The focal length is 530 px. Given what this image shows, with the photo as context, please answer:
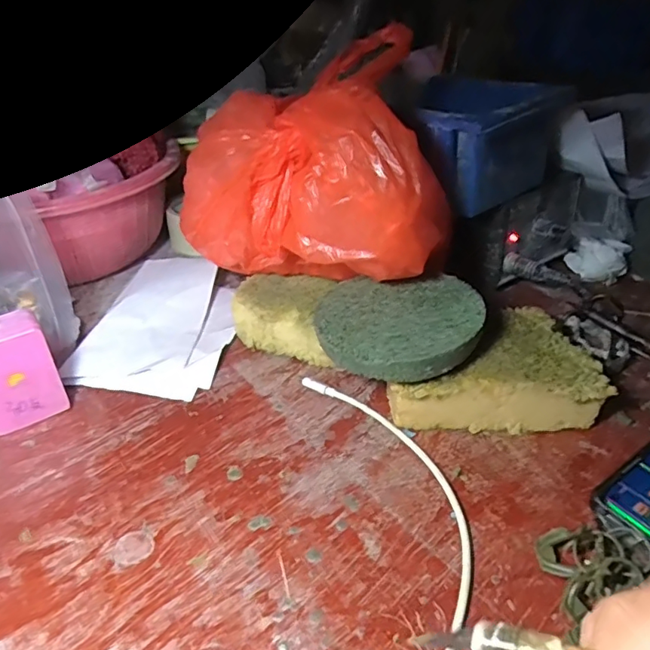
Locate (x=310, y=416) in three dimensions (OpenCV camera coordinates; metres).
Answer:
(-0.010, 0.062, 0.359)

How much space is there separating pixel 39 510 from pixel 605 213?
0.538 meters

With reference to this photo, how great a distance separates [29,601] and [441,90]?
499 millimetres

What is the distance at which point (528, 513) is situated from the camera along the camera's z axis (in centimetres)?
29.4

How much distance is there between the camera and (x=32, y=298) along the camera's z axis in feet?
1.271

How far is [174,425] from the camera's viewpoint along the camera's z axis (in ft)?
1.157

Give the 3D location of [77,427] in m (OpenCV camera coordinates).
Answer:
(-0.164, 0.068, 0.352)

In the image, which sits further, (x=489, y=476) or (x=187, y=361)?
(x=187, y=361)

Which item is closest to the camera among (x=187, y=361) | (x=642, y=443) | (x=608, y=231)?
(x=642, y=443)

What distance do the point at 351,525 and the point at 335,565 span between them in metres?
0.025

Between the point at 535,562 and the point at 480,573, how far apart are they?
3.0cm

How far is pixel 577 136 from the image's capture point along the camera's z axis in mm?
468

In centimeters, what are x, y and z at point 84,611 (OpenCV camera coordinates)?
(-11.4, 13.5, 25.0)

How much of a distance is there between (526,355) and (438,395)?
2.68 inches

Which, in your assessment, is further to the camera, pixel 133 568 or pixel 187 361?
pixel 187 361

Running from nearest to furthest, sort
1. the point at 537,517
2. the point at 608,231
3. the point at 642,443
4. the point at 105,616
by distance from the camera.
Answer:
the point at 105,616 → the point at 537,517 → the point at 642,443 → the point at 608,231

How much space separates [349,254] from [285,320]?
0.301ft

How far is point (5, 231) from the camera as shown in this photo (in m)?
0.354

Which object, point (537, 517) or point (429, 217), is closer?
point (537, 517)

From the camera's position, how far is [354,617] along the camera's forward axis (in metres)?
0.248

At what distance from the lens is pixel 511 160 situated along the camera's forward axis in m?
0.405

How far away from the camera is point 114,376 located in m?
0.385

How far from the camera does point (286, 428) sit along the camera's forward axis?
35.1 centimetres
